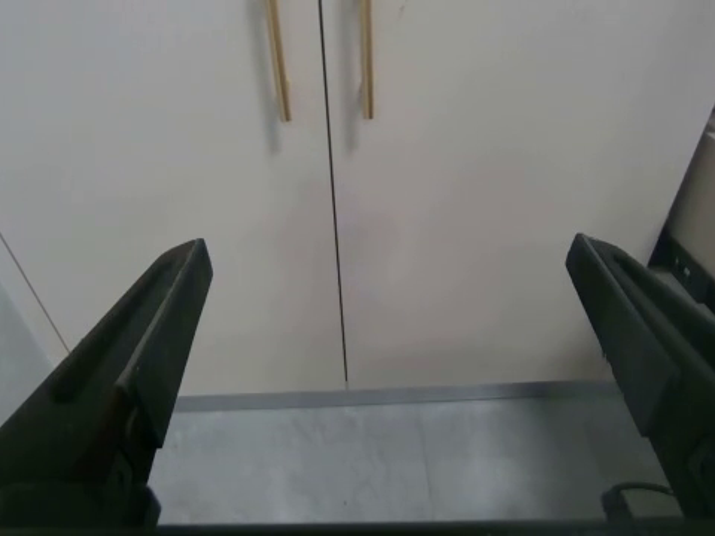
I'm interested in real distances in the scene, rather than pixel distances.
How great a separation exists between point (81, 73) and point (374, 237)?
35.5cm

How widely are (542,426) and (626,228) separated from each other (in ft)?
1.345

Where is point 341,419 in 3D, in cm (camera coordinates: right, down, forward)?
(-3.1, 27.8, 88.0)

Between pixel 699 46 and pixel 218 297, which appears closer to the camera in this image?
pixel 699 46

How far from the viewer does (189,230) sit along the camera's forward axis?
0.578 m

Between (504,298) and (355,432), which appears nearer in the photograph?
(504,298)

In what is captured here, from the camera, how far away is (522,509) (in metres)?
0.735

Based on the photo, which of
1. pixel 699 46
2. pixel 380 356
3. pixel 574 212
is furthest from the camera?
pixel 380 356

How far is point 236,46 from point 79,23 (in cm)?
14.0

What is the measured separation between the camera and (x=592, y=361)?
774 mm

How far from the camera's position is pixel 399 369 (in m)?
0.776

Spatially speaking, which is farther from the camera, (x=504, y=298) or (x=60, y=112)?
(x=504, y=298)

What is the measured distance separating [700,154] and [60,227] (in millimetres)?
755

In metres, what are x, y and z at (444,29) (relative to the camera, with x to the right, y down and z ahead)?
(0.081, -0.225, 0.455)

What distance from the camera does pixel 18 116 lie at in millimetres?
481

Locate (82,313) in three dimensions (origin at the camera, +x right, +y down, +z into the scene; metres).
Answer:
(-0.377, 0.062, 0.650)

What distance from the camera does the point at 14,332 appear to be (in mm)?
633

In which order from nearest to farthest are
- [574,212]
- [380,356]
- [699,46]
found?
[699,46] < [574,212] < [380,356]

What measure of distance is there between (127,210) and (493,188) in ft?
1.404

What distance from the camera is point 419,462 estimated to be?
2.651 ft

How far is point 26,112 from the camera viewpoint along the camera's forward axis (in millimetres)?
479

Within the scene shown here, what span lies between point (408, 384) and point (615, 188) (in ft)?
1.409

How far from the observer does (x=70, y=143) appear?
1.649ft
